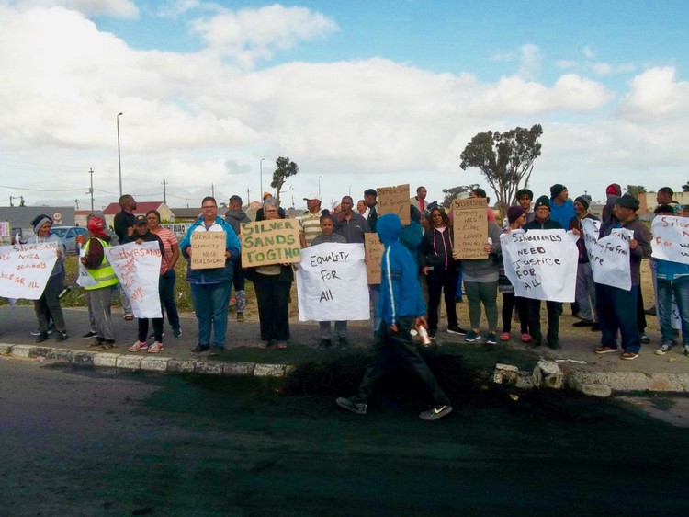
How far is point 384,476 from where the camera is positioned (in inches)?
165

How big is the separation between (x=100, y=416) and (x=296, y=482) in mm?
2640

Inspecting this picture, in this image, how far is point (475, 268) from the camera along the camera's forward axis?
7.96 meters

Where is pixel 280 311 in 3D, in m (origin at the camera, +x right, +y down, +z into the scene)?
(-0.91, 0.75, 7.98)

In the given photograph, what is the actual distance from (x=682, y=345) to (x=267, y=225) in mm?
5972

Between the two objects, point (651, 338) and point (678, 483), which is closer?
point (678, 483)

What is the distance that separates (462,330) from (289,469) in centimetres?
498

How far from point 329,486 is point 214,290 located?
13.8 feet

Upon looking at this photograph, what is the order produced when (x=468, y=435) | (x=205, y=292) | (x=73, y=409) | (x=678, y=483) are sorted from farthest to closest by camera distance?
(x=205, y=292) → (x=73, y=409) → (x=468, y=435) → (x=678, y=483)

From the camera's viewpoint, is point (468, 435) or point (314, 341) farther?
point (314, 341)

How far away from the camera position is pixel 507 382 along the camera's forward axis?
6535mm

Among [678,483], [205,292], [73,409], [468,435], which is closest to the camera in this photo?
[678,483]

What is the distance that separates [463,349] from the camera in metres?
7.64

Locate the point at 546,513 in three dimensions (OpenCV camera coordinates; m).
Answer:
(1.31, 1.66, 3.64)

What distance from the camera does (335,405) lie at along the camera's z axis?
19.3 feet

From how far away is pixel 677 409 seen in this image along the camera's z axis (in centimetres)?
567

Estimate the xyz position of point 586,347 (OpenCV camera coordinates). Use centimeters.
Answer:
(335, 123, 773)

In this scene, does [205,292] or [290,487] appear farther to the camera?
[205,292]

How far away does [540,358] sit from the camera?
23.1 feet

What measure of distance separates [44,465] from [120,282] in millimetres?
4068

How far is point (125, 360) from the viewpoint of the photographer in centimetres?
777

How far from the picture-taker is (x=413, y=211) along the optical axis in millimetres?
8641

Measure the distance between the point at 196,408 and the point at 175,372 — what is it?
1672 millimetres
